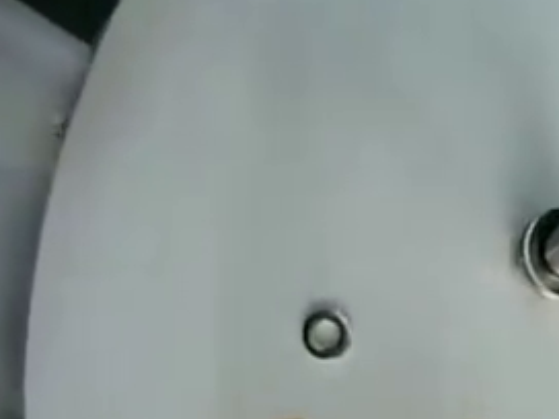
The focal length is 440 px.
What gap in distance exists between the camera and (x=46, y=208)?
21.9 centimetres

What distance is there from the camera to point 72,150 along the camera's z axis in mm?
226

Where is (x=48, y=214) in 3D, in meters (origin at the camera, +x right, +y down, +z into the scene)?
(-0.128, 0.001, 0.216)

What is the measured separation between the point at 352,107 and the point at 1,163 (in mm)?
204

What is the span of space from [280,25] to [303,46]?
2.1 centimetres

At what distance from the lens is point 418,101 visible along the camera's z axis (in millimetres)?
189

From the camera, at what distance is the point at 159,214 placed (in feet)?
0.65

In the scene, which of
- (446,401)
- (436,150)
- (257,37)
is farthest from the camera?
(257,37)

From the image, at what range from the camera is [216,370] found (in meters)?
0.17

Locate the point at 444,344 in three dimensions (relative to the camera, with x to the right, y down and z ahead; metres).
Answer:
(0.062, 0.051, 0.152)

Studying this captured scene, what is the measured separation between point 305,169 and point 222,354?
0.09 meters

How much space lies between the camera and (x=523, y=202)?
163mm

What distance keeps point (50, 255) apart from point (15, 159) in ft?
0.23

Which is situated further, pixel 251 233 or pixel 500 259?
pixel 251 233

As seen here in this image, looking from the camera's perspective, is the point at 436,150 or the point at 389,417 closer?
the point at 389,417

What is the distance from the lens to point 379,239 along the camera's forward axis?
172 mm

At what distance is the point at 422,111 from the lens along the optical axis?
18.7cm

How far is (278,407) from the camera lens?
158 millimetres

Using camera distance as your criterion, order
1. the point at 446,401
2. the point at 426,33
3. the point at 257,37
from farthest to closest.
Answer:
1. the point at 257,37
2. the point at 426,33
3. the point at 446,401

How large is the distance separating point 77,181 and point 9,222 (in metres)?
0.06

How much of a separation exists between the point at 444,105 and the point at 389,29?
0.177 feet

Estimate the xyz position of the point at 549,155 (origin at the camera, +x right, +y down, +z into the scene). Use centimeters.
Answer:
(11.9, -2.6, 16.7)
